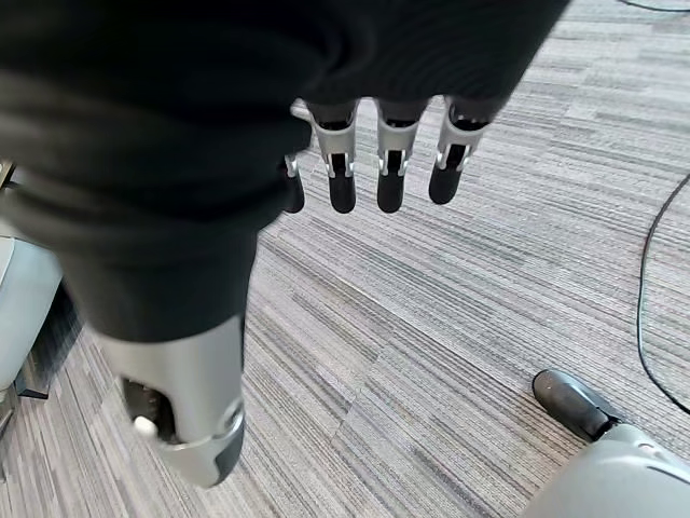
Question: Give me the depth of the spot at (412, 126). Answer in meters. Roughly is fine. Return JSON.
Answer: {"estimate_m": 0.11}

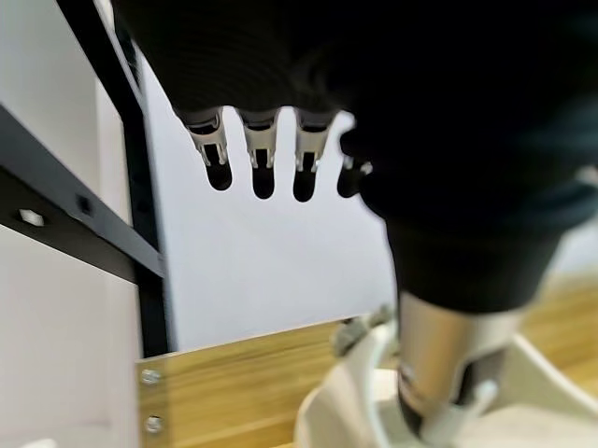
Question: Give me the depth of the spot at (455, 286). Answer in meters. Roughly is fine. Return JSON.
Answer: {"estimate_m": 0.06}

